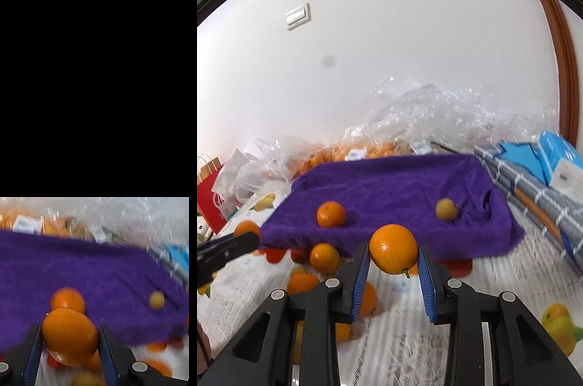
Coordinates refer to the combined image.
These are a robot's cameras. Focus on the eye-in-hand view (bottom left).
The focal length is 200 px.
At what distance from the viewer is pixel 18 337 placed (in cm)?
16.5

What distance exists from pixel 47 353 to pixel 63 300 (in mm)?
63

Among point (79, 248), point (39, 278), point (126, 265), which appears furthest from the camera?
point (126, 265)

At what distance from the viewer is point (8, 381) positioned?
0.074 metres

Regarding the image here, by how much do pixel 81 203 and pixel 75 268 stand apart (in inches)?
7.88

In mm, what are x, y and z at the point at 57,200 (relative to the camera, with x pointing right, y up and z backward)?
(-83, 212, -428)

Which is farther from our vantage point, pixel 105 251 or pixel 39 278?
pixel 105 251

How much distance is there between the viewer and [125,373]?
3.15 inches

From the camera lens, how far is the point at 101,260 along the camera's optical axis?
395 mm

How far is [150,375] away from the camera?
7.8cm

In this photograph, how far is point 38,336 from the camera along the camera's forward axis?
4.11 inches

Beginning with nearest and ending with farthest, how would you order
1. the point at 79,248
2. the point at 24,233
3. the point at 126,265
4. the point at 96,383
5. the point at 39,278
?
1. the point at 96,383
2. the point at 39,278
3. the point at 24,233
4. the point at 79,248
5. the point at 126,265

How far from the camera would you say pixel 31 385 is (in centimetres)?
8.0

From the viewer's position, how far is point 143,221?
54.5 cm

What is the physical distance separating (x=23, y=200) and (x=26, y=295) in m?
0.268

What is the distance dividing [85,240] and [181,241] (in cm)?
38.2

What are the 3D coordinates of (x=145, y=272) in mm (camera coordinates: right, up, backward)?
(107, 39, -409)

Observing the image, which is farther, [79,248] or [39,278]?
[79,248]

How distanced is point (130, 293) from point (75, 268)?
10.4cm

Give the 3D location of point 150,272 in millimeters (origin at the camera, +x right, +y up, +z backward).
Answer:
(116, 38, -405)

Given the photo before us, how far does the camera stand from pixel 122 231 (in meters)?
0.477

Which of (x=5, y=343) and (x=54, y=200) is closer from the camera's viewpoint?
(x=5, y=343)

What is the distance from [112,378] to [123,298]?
0.805 ft
